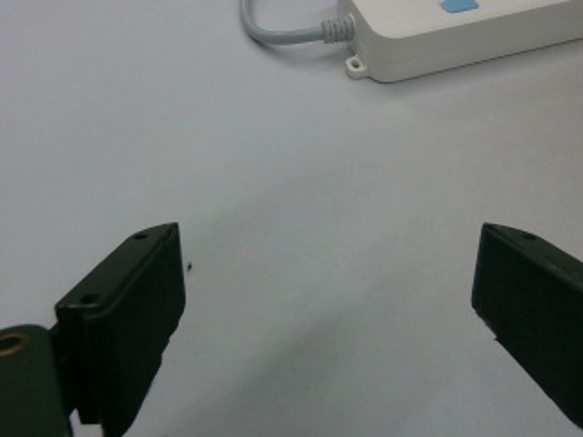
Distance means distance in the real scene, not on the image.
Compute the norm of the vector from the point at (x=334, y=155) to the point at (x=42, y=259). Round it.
roughly 14cm

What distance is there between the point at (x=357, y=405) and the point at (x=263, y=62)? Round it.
Roughly 19cm.

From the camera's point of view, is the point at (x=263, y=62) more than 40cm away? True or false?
False.

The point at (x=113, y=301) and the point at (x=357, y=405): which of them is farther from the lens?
The more distant is the point at (x=357, y=405).

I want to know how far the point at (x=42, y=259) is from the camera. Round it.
17cm, roughly.

